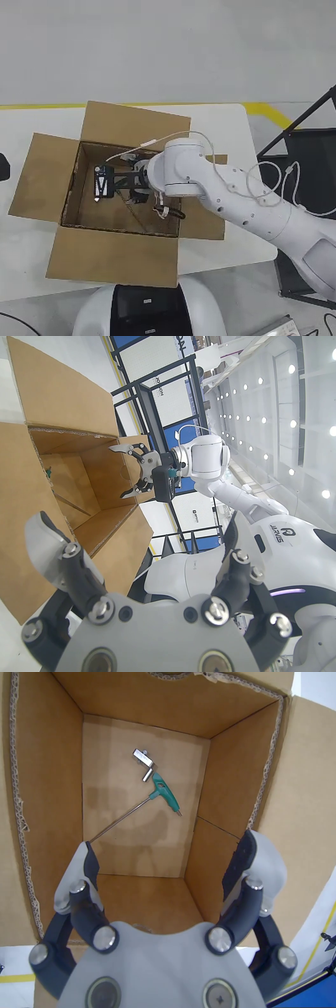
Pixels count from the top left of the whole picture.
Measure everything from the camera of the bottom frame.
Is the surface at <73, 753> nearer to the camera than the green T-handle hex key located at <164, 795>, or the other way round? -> Between the green T-handle hex key located at <164, 795> and the surface at <73, 753>, the one that comes first in depth is the surface at <73, 753>.
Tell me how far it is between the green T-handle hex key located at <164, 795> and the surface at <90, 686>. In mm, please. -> Between the green T-handle hex key located at <164, 795> and the surface at <90, 686>, the distance is 168 millimeters.
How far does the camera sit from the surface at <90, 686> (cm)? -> From where the picture was taken, the surface at <90, 686> is about 14.7 centimeters away.
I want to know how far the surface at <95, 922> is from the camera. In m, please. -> Seen from the camera, the surface at <95, 922> lies at a depth of 0.066 meters.
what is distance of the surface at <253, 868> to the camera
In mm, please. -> The distance between the lens and the surface at <253, 868> is 78 millimeters.
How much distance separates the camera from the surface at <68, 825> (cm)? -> From where the picture was taken, the surface at <68, 825> is about 21.5 centimeters away.
